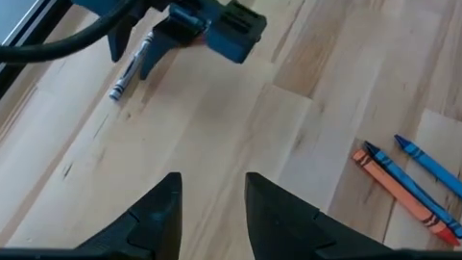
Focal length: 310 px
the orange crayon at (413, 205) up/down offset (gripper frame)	7.5 centimeters down
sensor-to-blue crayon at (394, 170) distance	24.3 centimeters
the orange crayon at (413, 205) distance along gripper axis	10.5 centimeters
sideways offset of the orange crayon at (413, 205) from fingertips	16.0 centimeters to the right
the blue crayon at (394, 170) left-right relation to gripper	right
